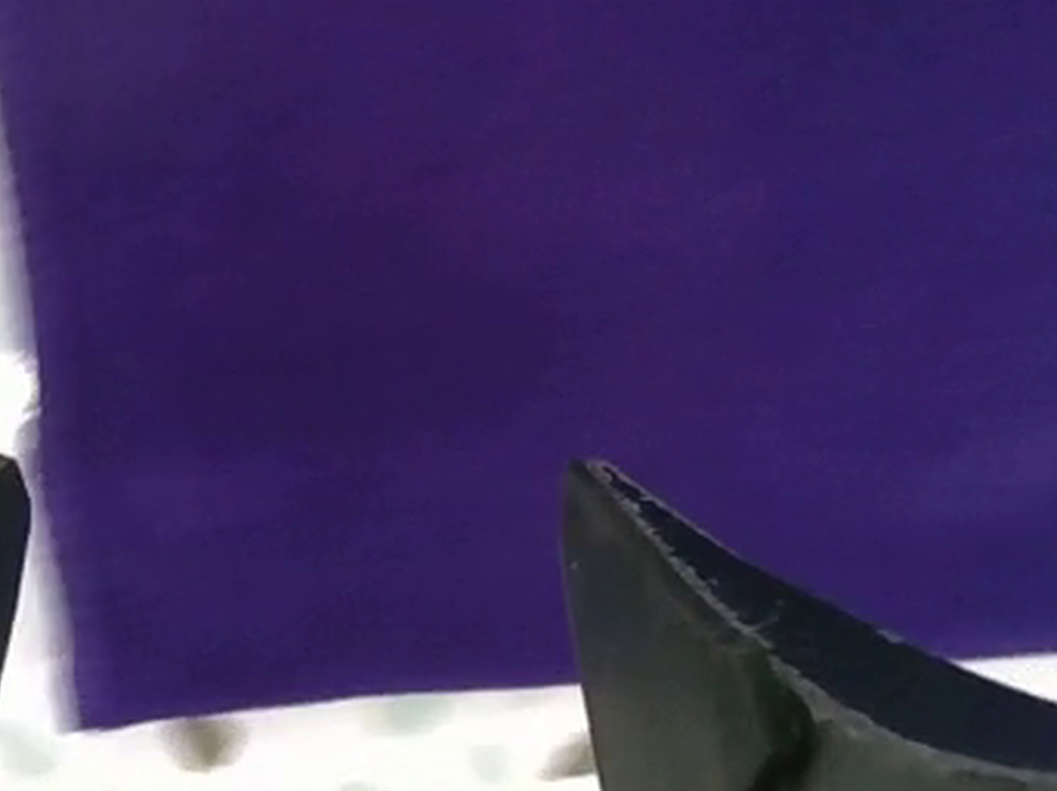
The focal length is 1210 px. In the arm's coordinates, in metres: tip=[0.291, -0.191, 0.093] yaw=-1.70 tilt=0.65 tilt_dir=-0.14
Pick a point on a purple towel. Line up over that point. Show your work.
Purple towel: pixel (798, 128)
Going straight down, the gripper lands at: (302, 340)
Error right in the image ≈ 0.088 m
Error up in the image ≈ 0.040 m
Image right, in the arm's axes = (cos(yaw), sin(yaw)) = (cos(-1.70), sin(-1.70)) = (-0.129, -0.992)
Image up, in the arm's axes = (-sin(yaw), cos(yaw)) = (0.992, -0.129)
Move = error right × image right + error up × image up = 0.088 × (-0.129, -0.992) + 0.040 × (0.992, -0.129) = (0.028, -0.092) m
Target = tip + move = (0.291, -0.191) + (0.028, -0.092) = (0.319, -0.283) m
Distance to move = √(0.028² + (-0.092)²) = 0.096 m
Lined up before moving (within 0.02 m)? 0.096 ≥ 0.02, so no
